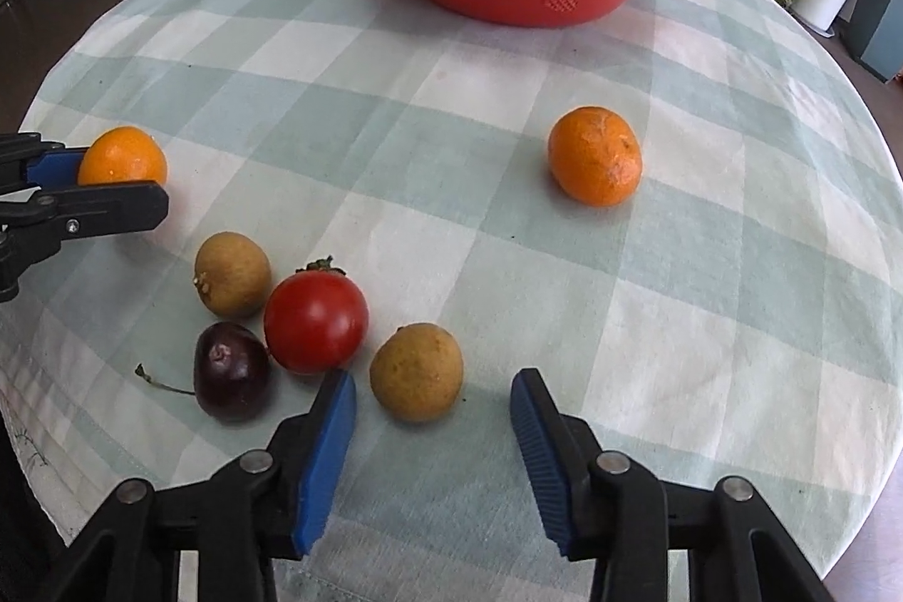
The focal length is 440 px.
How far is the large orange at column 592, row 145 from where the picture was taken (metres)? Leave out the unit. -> 0.139
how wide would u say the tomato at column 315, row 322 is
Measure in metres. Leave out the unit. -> 0.031
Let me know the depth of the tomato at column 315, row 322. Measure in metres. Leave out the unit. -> 0.115
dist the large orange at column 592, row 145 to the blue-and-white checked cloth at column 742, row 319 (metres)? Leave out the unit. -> 0.088
